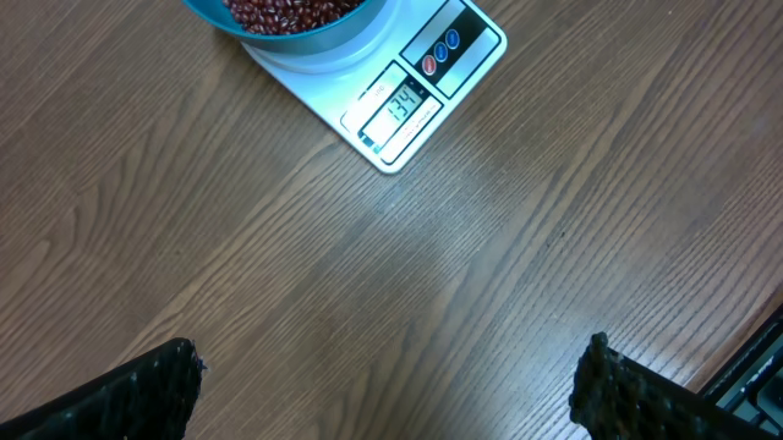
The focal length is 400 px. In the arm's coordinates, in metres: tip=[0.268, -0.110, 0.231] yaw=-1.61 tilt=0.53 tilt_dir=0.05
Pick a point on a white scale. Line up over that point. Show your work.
White scale: pixel (384, 86)
Going straight down, the gripper lands at: (406, 281)
Offset right in the picture ≈ -0.018 m
Offset up in the picture ≈ 0.157 m
Picture right, in the arm's axes = (cos(yaw), sin(yaw)) = (cos(-1.61), sin(-1.61)) = (-0.039, -0.999)
Picture up, in the arm's axes = (-sin(yaw), cos(yaw)) = (0.999, -0.039)
Move = offset right * picture right + offset up * picture up = -0.018 * (-0.039, -0.999) + 0.157 * (0.999, -0.039) = (0.158, 0.012) m
Target = tip + move = (0.268, -0.110) + (0.158, 0.012) = (0.426, -0.098) m
Distance to move = sqrt(0.158^2 + 0.012^2) = 0.158 m
Lined up before the move (within 0.02 m)? 0.158 >= 0.02, so no
